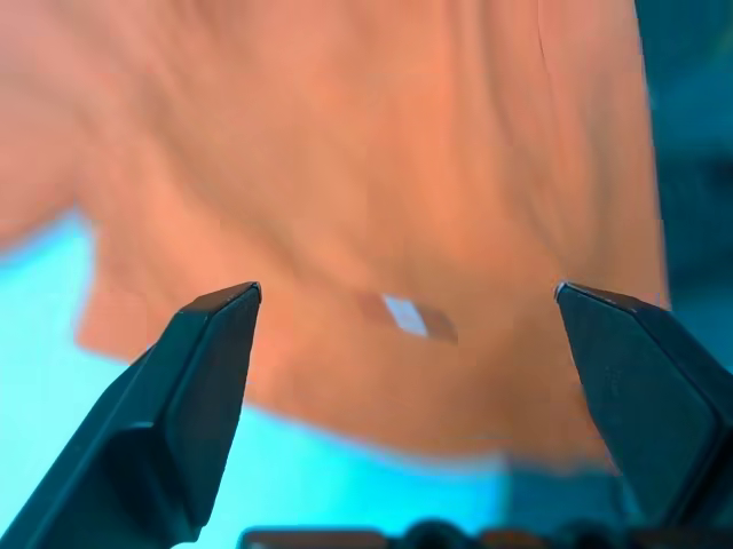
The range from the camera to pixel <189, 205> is 21.5 centimeters.
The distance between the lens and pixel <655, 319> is 7.7 centimeters.
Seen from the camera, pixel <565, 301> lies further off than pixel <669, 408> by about 3.6 centimeters.
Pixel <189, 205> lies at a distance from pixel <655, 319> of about 19.7 centimeters.
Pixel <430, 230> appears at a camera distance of 18.8 centimeters.
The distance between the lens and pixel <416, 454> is 16.5 centimeters.
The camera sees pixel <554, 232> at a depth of 18.2 centimeters.
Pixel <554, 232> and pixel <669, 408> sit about 12.5 centimeters from each other.
